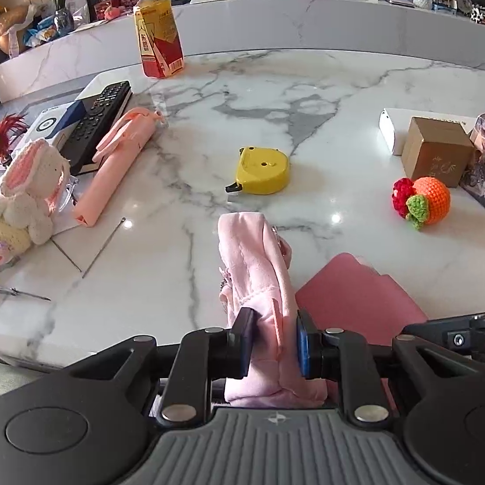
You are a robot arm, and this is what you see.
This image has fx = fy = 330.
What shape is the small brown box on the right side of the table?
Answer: It is shaped like a cube, or close to one.
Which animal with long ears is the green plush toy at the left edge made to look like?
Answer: The plush toy looks like a rabbit, but it is white and pink rather than green.
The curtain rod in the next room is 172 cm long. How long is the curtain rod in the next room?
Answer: 172 cm
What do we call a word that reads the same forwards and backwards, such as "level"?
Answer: Such a word is called a palindrome.
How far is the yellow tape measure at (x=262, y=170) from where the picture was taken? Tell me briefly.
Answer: Close to 0.306 m.
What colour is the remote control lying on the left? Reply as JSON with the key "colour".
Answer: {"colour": "black"}
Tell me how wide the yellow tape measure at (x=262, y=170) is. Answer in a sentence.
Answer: I'd put it at 0.051 m.
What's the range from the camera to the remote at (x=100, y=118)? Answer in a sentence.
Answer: It's about 0.381 m away.
